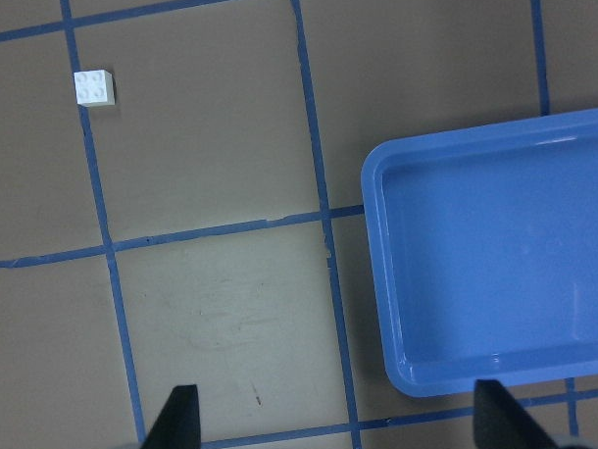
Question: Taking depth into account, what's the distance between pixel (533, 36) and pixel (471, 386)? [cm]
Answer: Around 38.5 cm.

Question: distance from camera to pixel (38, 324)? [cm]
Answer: Roughly 52.5 cm from the viewpoint.

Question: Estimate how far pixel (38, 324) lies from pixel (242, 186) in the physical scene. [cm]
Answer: I get 28.7 cm.

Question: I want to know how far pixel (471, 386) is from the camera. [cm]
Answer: 47.9 cm or so.

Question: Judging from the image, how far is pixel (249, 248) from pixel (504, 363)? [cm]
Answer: Straight line: 31.1 cm.

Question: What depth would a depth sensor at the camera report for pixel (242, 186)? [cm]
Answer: 51.5 cm from the camera.

